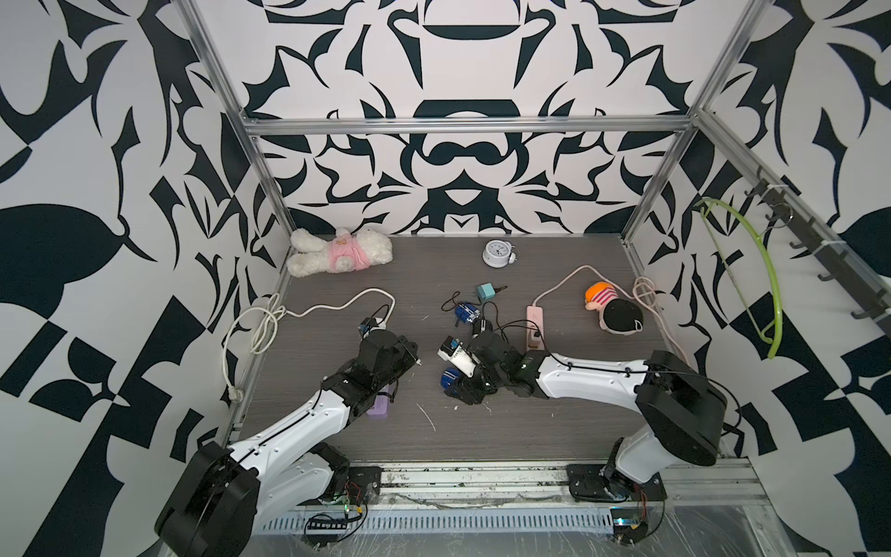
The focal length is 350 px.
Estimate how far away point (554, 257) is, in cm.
121.5
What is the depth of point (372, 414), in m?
0.83
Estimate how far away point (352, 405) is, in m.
0.59
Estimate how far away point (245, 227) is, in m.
0.99
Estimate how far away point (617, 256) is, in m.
1.21
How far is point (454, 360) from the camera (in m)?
0.77
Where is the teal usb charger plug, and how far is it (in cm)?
(487, 290), 104.3 cm
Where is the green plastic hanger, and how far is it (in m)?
(703, 212), 0.887 m
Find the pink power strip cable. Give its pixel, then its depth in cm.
(644, 289), 113.3 cm
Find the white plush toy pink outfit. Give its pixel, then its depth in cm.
(311, 255), 103.3 cm
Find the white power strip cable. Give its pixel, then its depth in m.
(234, 393), 0.889 m
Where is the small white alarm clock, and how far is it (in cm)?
(496, 253), 112.6 cm
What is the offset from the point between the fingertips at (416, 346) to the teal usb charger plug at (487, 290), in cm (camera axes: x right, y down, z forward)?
19.3, -12.6, 18.5
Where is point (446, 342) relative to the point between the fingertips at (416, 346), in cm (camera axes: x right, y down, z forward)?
7.3, -2.9, -9.9
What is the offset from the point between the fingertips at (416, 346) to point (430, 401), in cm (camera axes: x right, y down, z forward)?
3.3, 13.8, 1.0
